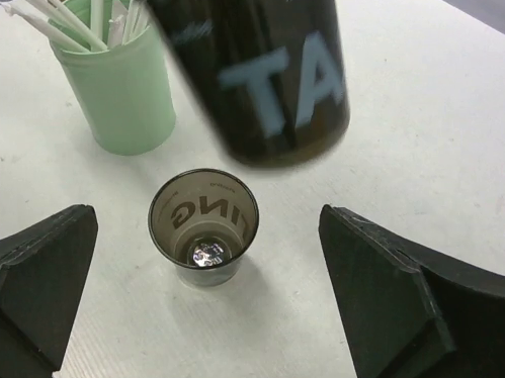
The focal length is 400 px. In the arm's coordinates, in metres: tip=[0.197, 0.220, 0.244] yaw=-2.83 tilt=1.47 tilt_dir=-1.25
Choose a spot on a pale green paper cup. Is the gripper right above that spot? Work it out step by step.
Pale green paper cup: pixel (120, 84)
Spot straight below the gripper: (218, 327)
Offset right in the image ≈ -0.090 m
Offset up in the image ≈ 0.198 m
Image right, in the arm's axes = (cos(yaw), sin(yaw)) = (cos(-2.83), sin(-2.83)) = (-0.952, -0.307)
Image up, in the arm's axes = (-sin(yaw), cos(yaw)) = (0.307, -0.952)
Move = offset right * image right + offset up * image up = -0.090 * (-0.952, -0.307) + 0.198 * (0.307, -0.952) = (0.146, -0.161) m
Goal = tip + move = (0.197, 0.220) + (0.146, -0.161) = (0.343, 0.059) m
Length of the move = sqrt(0.146^2 + (-0.161)^2) = 0.217 m
Lined up (within 0.02 m)? 0.217 >= 0.02, so no
